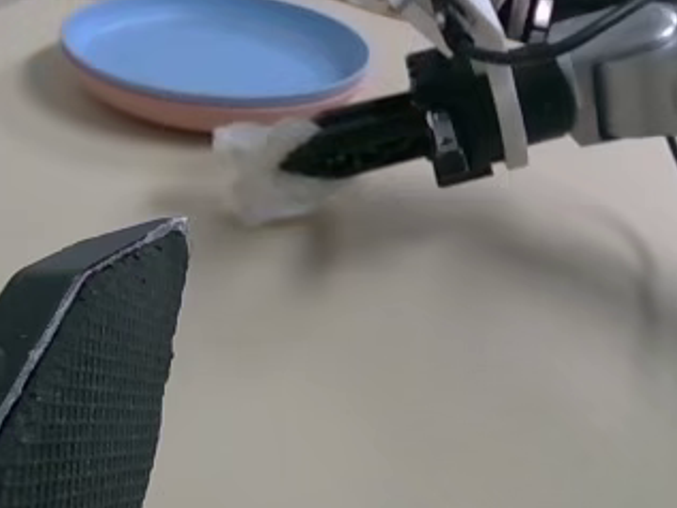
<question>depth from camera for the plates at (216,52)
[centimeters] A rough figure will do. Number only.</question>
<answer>58</answer>
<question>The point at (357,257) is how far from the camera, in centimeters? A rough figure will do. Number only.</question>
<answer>40</answer>
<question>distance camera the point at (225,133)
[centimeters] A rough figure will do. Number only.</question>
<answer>41</answer>
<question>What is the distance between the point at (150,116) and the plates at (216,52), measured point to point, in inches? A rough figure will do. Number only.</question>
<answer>5</answer>
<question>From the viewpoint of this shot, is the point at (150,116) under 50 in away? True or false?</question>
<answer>true</answer>
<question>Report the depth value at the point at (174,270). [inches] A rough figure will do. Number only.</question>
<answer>4</answer>
